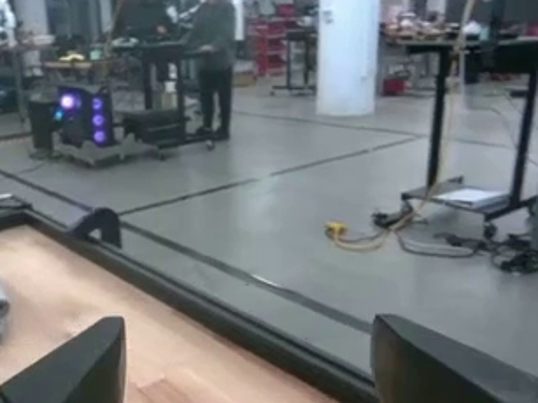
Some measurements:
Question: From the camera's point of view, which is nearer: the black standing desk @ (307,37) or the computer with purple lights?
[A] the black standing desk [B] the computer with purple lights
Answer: [B]

